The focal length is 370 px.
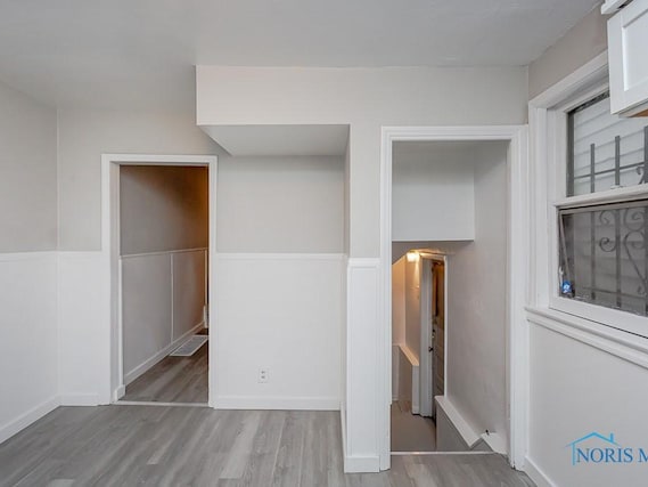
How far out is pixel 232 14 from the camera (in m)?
1.67

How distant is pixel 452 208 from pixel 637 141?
139 cm

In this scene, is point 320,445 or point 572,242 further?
point 320,445

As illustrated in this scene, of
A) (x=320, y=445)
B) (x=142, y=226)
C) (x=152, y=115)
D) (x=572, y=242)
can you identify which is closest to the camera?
(x=572, y=242)

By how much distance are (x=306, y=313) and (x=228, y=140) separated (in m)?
1.48

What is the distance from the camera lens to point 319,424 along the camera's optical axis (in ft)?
9.15

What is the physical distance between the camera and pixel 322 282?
121 inches

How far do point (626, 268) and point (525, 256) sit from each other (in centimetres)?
60

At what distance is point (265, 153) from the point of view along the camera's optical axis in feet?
9.75

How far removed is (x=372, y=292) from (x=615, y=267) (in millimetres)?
1183

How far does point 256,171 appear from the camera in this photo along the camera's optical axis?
309 cm

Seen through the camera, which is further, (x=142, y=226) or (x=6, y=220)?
(x=142, y=226)

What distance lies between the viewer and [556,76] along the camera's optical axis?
1.91 metres

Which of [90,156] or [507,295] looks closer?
[507,295]

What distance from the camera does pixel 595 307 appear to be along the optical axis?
1.71 m

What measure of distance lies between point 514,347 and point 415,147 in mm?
1498

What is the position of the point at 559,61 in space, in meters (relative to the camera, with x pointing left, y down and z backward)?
(-1.21, -0.93, -1.88)

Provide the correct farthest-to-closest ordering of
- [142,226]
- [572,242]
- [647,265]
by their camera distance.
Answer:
[142,226]
[572,242]
[647,265]

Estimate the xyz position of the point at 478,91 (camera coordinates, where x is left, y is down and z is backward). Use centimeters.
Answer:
(-93, -91, -220)

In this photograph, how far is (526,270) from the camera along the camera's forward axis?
2.15 metres

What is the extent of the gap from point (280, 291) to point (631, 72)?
256 centimetres

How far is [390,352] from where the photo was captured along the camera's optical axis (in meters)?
2.25

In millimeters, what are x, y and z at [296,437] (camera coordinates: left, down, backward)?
(192, 1362, -2602)
